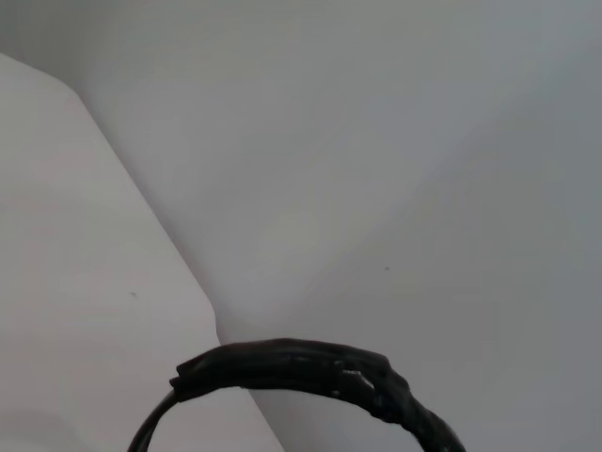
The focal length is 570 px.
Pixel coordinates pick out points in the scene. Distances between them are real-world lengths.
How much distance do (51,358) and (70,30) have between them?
60.0 centimetres

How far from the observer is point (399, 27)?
1.706 feet

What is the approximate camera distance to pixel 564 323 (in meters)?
0.404

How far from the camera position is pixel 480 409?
42.5 cm

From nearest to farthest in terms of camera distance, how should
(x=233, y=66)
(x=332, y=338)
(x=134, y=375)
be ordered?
(x=134, y=375) → (x=332, y=338) → (x=233, y=66)

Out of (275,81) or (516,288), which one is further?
(275,81)

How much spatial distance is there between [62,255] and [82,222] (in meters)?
0.067

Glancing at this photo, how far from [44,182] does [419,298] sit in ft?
1.156

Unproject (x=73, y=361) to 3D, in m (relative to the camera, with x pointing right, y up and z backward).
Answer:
(-0.151, -0.087, -0.372)

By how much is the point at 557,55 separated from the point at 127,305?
390 millimetres

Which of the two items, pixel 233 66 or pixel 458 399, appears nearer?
pixel 458 399

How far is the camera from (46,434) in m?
0.314

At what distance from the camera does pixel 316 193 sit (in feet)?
1.766

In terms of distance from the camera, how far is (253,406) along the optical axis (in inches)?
18.87

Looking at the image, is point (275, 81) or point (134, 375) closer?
point (134, 375)

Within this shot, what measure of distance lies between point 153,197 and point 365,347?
31.7 cm

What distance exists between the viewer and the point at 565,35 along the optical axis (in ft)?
1.444

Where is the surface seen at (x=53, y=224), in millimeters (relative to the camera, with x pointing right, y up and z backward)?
(-212, 2, -480)

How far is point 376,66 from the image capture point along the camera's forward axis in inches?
20.72

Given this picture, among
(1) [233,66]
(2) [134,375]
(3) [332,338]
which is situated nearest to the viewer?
(2) [134,375]

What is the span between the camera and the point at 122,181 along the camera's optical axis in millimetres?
647

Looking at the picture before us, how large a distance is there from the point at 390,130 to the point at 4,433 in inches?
14.46

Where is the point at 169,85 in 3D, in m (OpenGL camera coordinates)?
(-0.163, 0.168, -0.677)
